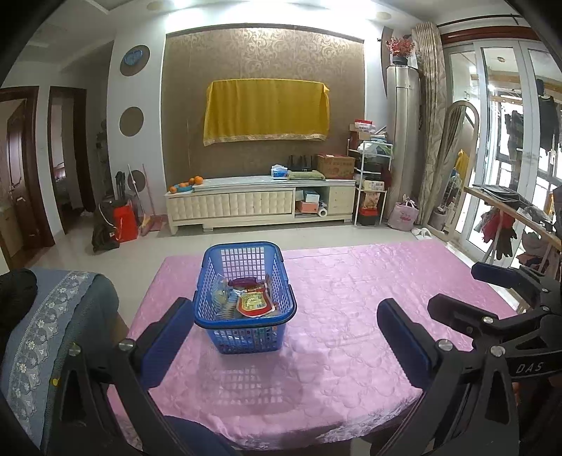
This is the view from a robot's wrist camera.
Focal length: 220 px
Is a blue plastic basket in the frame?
yes

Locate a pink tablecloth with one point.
(x=351, y=315)

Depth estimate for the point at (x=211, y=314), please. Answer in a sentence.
The point at (x=211, y=314) appears at a camera distance of 40.2 cm.

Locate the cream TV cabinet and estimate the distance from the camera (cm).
(x=260, y=203), 173.7 cm

